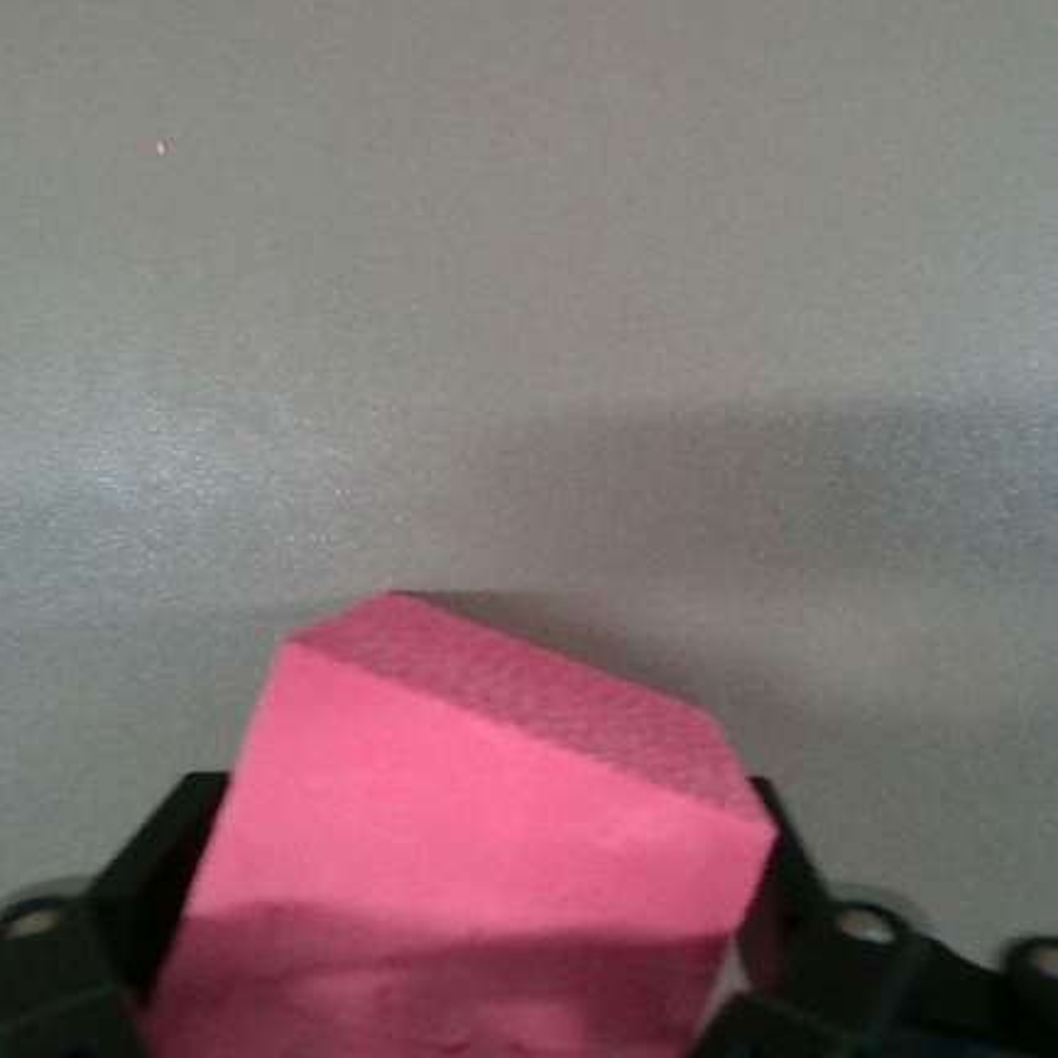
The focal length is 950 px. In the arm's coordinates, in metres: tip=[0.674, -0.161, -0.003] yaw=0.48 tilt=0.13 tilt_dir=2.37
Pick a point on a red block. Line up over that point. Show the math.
Red block: at (481, 838)
Going straight down, the gripper lands at: (477, 839)
Gap right in the image ≈ 0.007 m
Gap up in the image ≈ 0.021 m
Image right, in the arm's axes = (cos(yaw), sin(yaw)) = (cos(0.48), sin(0.48)) = (0.887, 0.462)
Image up, in the arm's axes = (-sin(yaw), cos(yaw)) = (-0.462, 0.887)
Move = gap right · image right + gap up · image up = 0.007 · (0.887, 0.462) + 0.021 · (-0.462, 0.887) = (-0.003, 0.022) m
Target = tip + move = (0.674, -0.161) + (-0.003, 0.022) = (0.671, -0.139) m
Length of the move = √((-0.003)² + 0.022²) = 0.022 m
Already lined up (within 0.02 m)? 0.022 ≥ 0.02, so no
